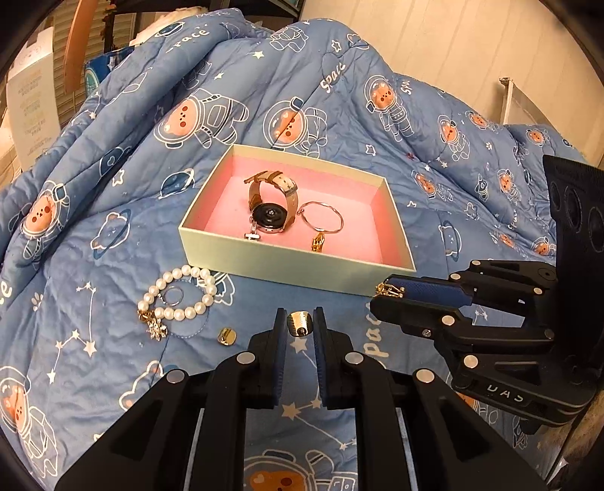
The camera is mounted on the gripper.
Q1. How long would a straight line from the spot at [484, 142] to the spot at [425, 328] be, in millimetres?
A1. approximately 606 millimetres

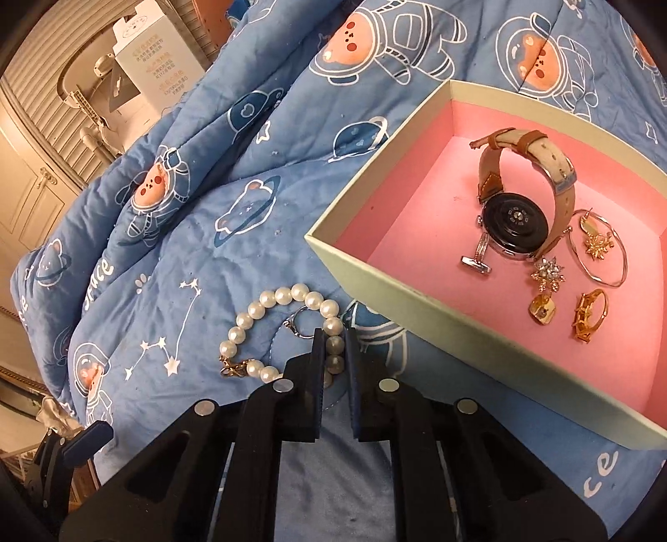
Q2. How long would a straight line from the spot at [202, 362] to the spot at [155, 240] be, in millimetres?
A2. approximately 144 millimetres

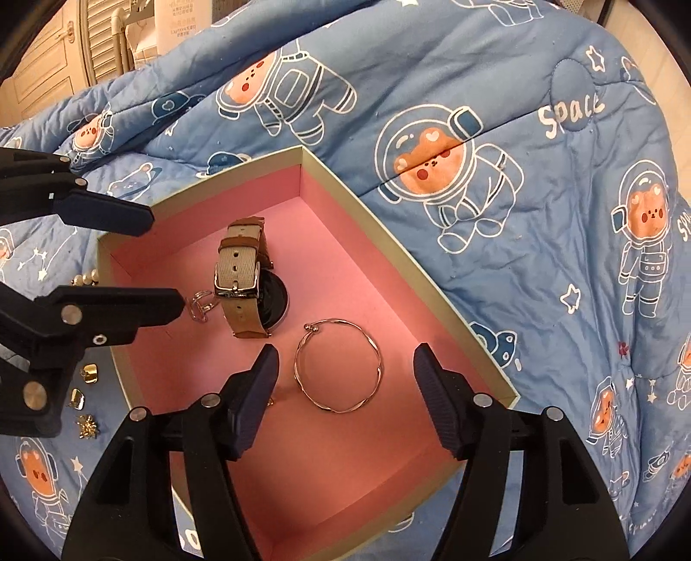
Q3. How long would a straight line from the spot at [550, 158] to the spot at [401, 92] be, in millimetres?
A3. approximately 110 millimetres

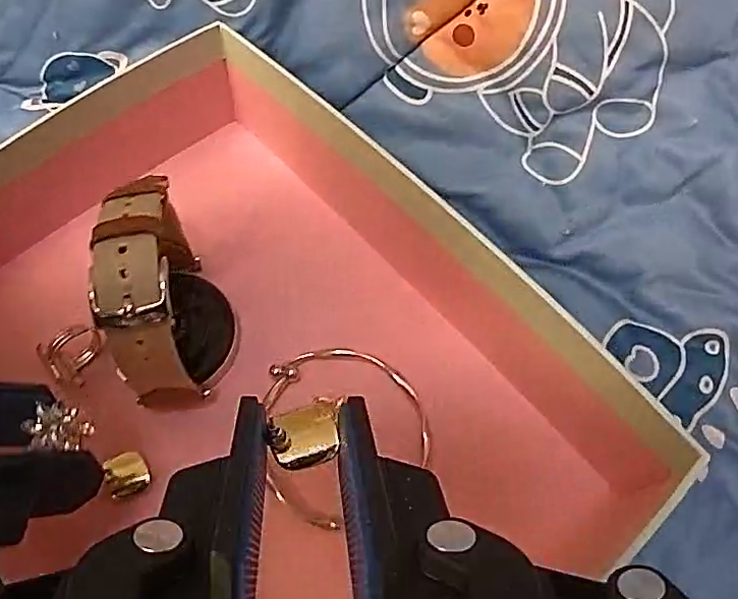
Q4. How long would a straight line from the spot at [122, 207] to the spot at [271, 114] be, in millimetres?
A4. approximately 77 millimetres

